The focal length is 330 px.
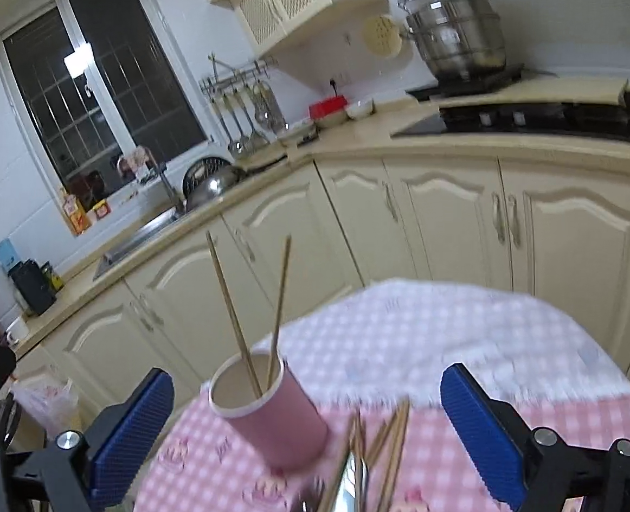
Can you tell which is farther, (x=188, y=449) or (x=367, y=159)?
(x=367, y=159)

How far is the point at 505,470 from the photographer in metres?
0.060

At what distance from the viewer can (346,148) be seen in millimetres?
1109

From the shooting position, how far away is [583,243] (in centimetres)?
55.1

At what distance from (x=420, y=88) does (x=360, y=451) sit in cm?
95.6

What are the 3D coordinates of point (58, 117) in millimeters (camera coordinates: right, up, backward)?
(-1323, 743, -1249)

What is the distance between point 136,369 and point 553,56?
1.899 m

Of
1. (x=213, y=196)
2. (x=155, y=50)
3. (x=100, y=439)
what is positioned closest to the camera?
(x=100, y=439)

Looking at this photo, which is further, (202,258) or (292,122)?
(292,122)

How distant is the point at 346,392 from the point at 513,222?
23.52 inches

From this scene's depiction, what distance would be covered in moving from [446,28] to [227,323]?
4.204 ft

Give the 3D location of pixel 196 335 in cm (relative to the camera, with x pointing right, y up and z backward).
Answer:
(-46.2, -30.6, -122.4)

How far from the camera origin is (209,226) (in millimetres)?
1171

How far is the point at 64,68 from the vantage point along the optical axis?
118.9cm

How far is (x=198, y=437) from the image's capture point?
1.235 feet

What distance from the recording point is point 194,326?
3.980 feet

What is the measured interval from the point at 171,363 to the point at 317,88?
1.697 metres

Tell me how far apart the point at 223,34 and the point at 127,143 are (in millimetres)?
795

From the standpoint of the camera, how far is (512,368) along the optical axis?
0.290 meters

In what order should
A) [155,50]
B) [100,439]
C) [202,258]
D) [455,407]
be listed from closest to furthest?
[100,439] < [455,407] < [202,258] < [155,50]

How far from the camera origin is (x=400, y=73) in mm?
1363

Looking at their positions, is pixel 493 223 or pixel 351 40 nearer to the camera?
pixel 493 223

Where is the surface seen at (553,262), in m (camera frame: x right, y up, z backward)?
(0.567, -0.008, -0.649)
